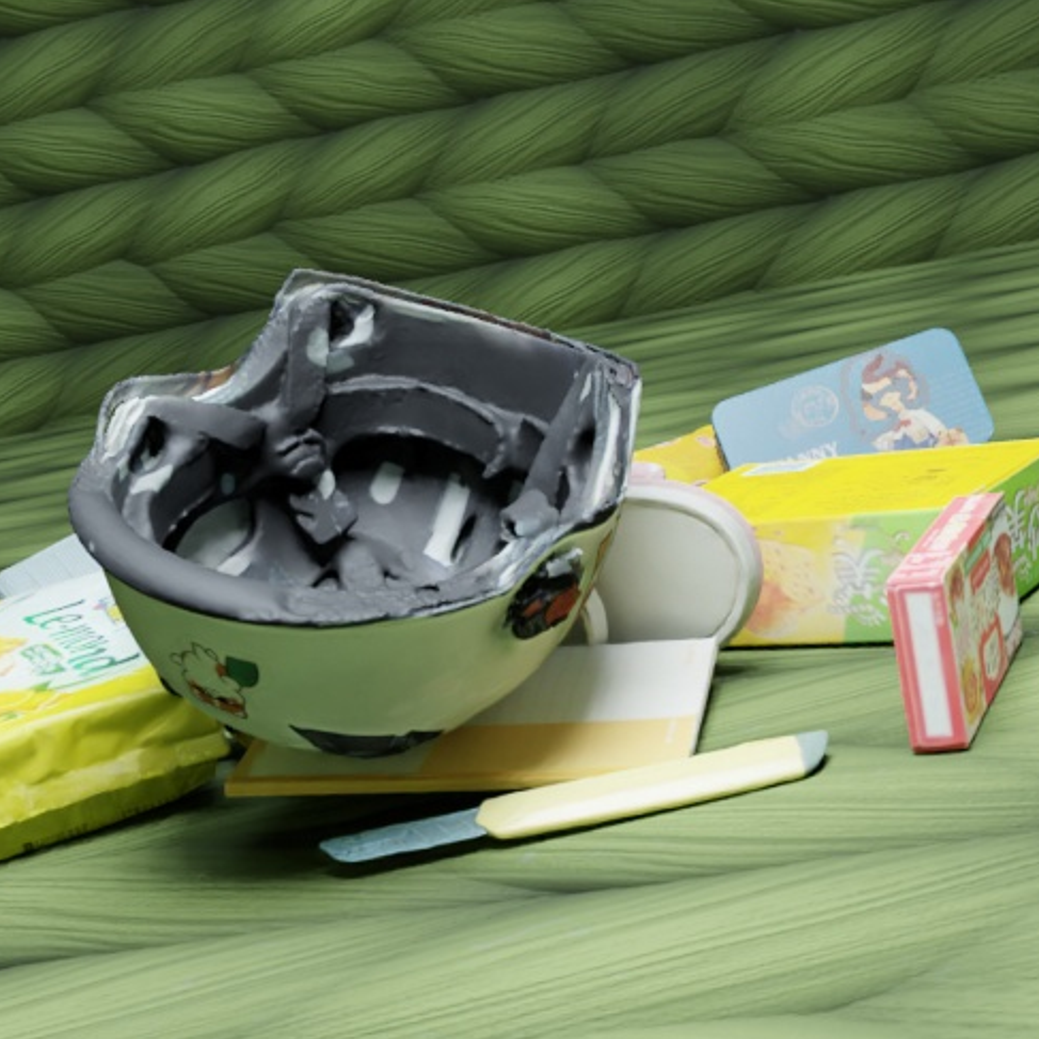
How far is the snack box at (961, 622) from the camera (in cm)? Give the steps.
Edges: (940, 513), (974, 737)
Physical size: about 10.0 cm
Size in the image = sqrt((974 - 940)^2 + (737 - 513)^2) = 227 px
Focal length: about 1960 px
Distance = focal length * physical size / size in the image = 1960 * 10.0 / 227 = 86.3 cm
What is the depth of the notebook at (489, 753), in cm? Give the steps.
Edges: (226, 778), (710, 685)
Physical size: about 22.8 cm
Size in the image = sqrt((710 - 226)^2 + (778 - 685)^2) = 493 px
Distance = focal length * physical size / size in the image = 1960 * 22.8 / 493 = 90.6 cm
